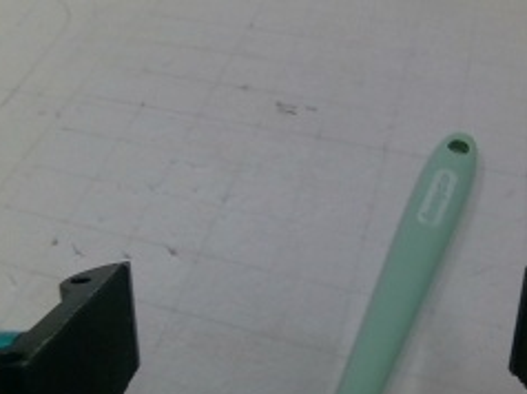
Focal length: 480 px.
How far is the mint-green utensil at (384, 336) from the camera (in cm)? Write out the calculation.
True span ≈ 1.2 cm
Edge pixels: (362, 327), (402, 344)
Span in pixels = √((402 - 362)² + (344 - 327)²) = 43 px
Depth = focal length × true span / span in pixels = 480 × 1.2 / 43 = 13.4 cm
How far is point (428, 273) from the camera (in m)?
0.142
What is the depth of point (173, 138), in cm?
17.8
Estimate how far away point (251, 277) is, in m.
0.145
